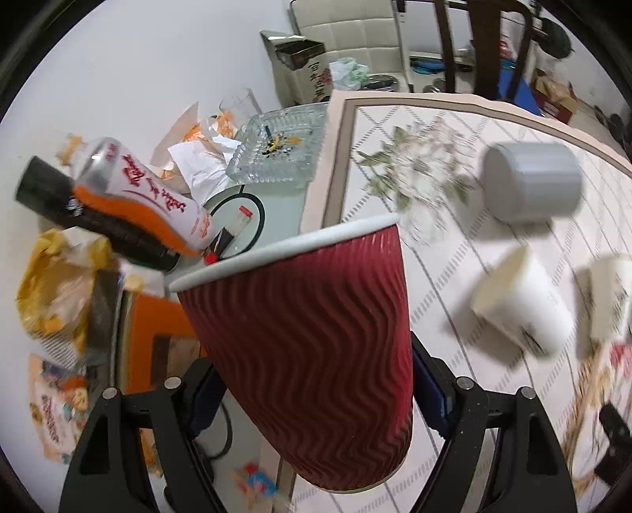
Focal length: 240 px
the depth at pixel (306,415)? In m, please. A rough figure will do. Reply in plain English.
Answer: It's roughly 0.07 m from the lens.
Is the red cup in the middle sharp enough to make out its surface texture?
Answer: Yes, its wavy ridges are clearly visible.
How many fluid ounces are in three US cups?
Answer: 24 fluid ounces
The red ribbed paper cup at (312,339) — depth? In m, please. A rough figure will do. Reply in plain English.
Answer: Roughly 0.06 m from the viewpoint.
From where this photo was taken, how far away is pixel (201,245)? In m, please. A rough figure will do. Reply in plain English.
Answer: Maybe 0.30 m.
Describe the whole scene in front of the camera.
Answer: A gripper is around a dark red ribbed paper cup above a table with a patterned, quilted-looking covering. Other cups lie on the right, while the left side is cluttered with a bottle, wrappers, crumpled paper and a glass ashtray. Chairs and more household items are visible in the background.
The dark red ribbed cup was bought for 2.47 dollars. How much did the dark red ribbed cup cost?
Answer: 2.47 dollars
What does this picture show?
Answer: It shows a wide-angle view of a gripper at a red paper cup over a cluttered table.
